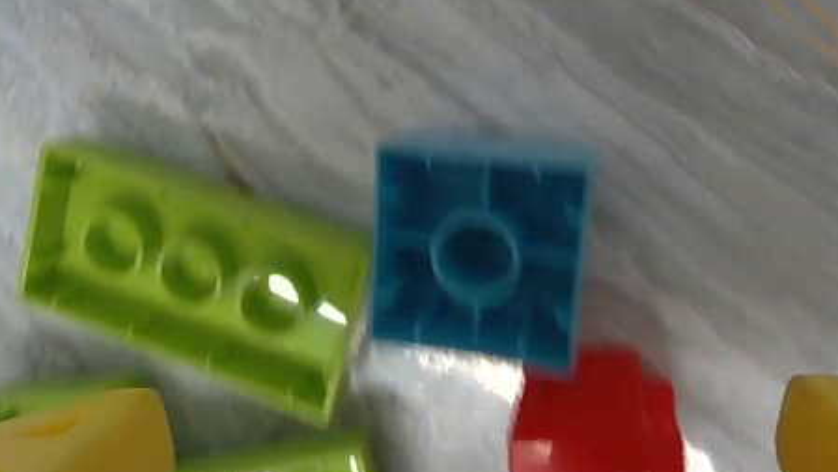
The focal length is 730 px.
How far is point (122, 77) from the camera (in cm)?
14.0
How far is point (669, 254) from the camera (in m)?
0.124
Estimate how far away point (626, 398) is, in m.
0.109
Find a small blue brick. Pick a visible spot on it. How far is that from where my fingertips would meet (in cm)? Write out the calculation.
Where the fingertips would meet: at (473, 418), depth ≈ 9.3 cm
Small blue brick: at (482, 221), depth ≈ 10.8 cm
Forward = object depth - fingertip depth = 10.8 - 9.3 = 1.5 cm
Right of the fingertips ≈ 0.1 cm
Down from the fingertips ≈ -2.4 cm
Total distance = √(forward² + right² + down²) = √(1.5² + 0.1² + (-2.4)²) = 2.8 cm
